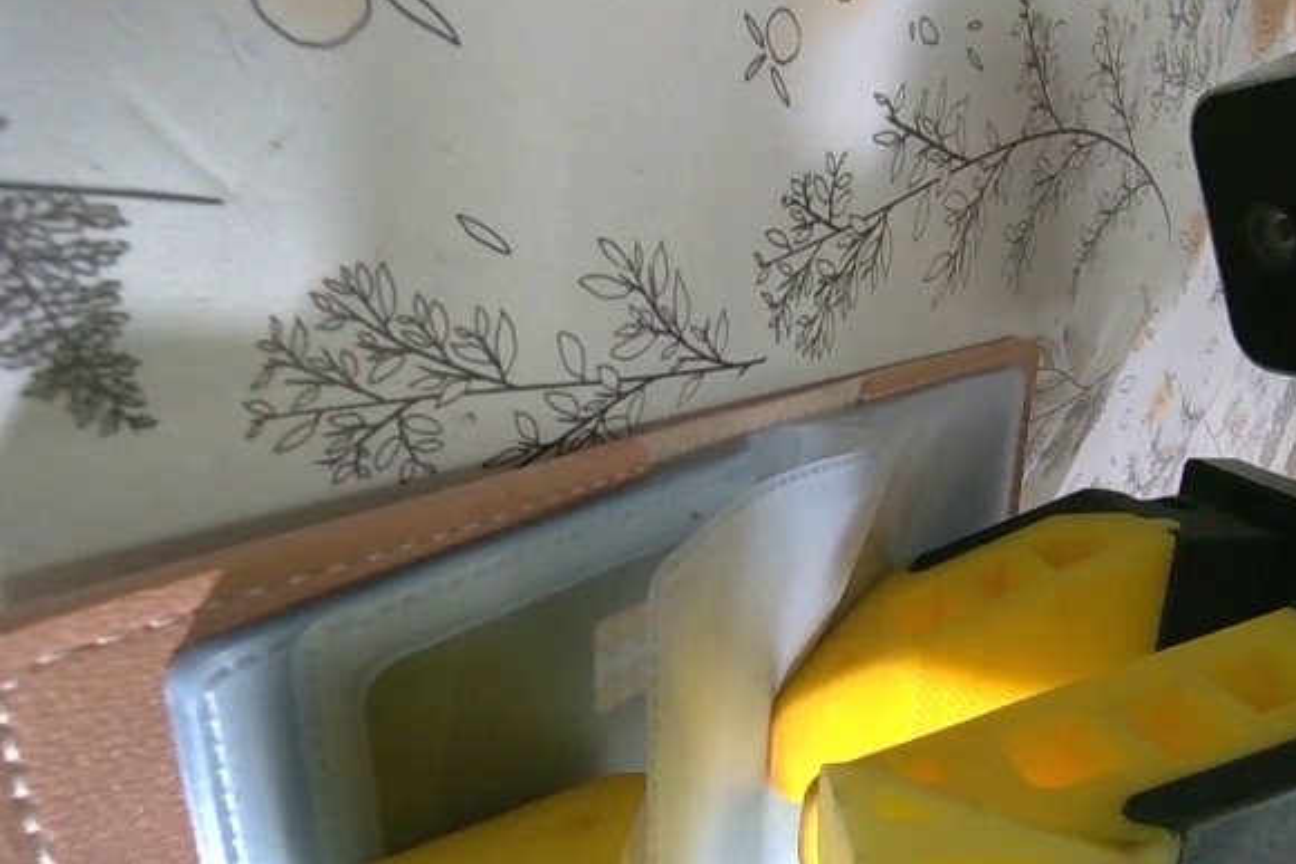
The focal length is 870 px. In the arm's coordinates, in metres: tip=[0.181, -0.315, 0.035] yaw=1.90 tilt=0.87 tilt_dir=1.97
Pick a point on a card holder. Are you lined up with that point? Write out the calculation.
Card holder: at (90, 726)
Going straight down, the gripper lands at: (677, 774)
Error right in the picture ≈ -0.048 m
Error up in the picture ≈ 0.031 m
Picture right, in the arm's axes = (cos(yaw), sin(yaw)) = (cos(1.90), sin(1.90)) = (-0.323, 0.946)
Picture up, in the arm's axes = (-sin(yaw), cos(yaw)) = (-0.946, -0.323)
Move = error right * picture right + error up * picture up = -0.048 * (-0.323, 0.946) + 0.031 * (-0.946, -0.323) = (-0.014, -0.055) m
Goal = tip + move = (0.181, -0.315) + (-0.014, -0.055) = (0.167, -0.370) m
Length of the move = sqrt((-0.014)^2 + (-0.055)^2) = 0.057 m
Lined up (within 0.02 m)? 0.057 >= 0.02, so no
